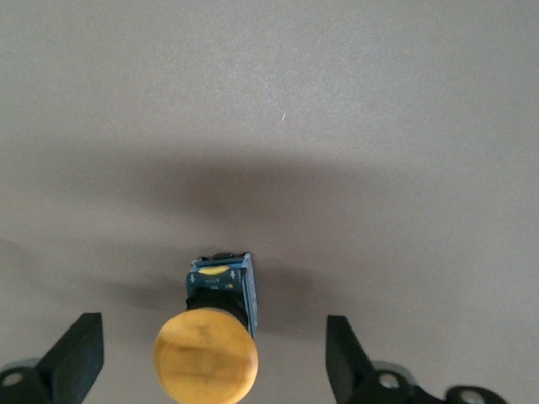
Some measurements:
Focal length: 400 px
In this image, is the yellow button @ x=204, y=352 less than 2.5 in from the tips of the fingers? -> yep
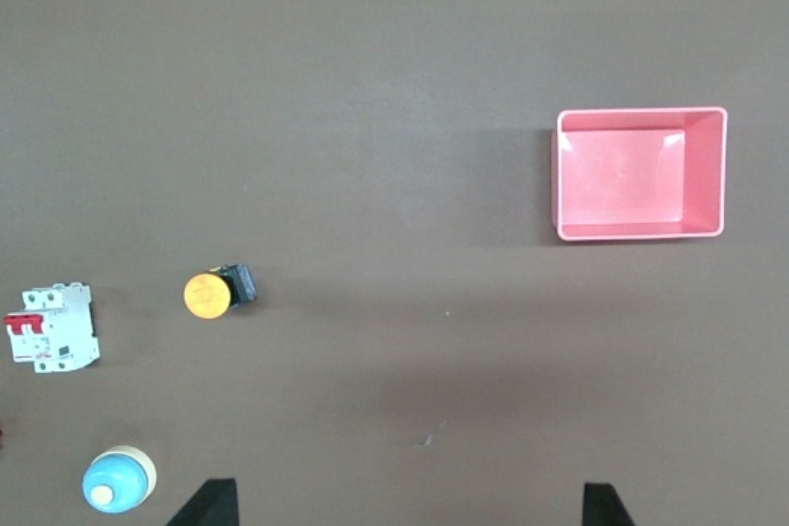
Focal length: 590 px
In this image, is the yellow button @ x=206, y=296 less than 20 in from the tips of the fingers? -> yep
